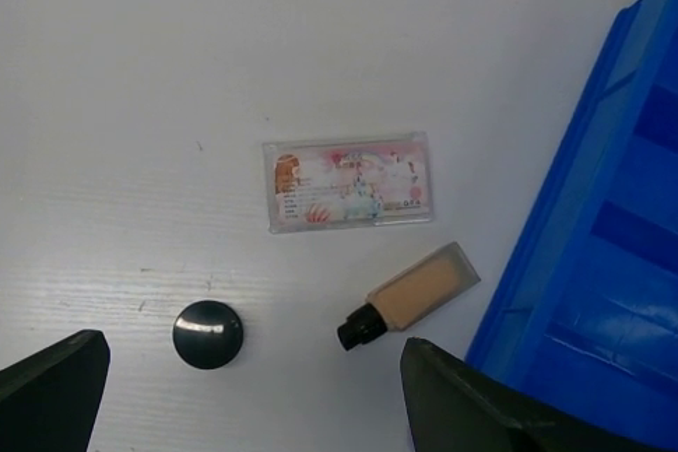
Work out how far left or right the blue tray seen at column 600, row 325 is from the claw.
Right by 9in

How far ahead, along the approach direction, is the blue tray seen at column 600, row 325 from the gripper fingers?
6in

